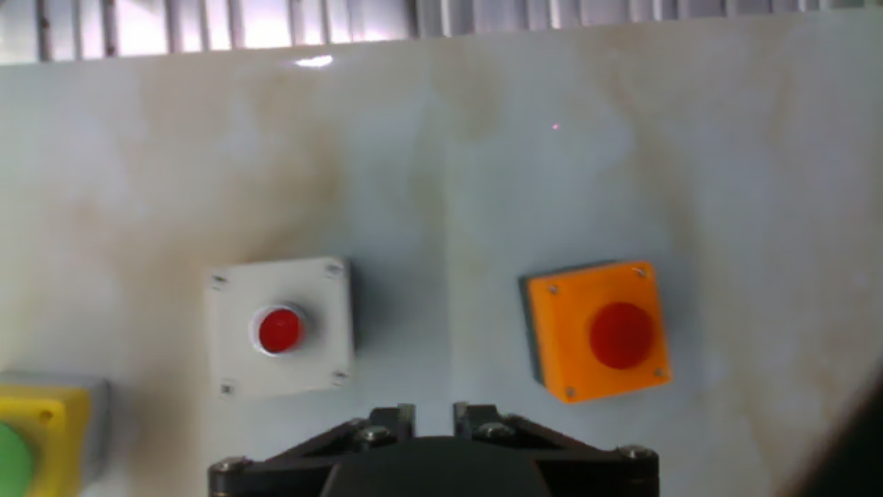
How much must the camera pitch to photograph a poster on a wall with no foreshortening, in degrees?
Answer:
approximately 82°
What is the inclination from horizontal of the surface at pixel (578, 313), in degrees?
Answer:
approximately 3°
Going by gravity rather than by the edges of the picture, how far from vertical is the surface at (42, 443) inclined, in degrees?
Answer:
approximately 57°
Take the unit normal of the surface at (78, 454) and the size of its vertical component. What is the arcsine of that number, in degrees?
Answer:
approximately 3°
